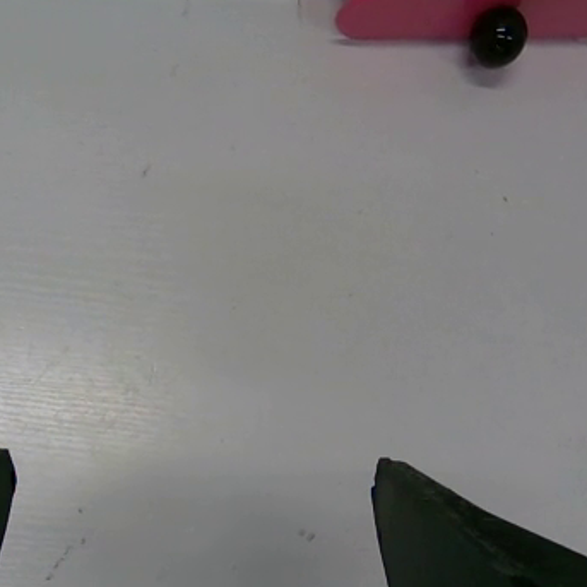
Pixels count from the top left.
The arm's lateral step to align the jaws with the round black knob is 16 cm to the right.
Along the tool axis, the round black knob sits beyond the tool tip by 30 cm.
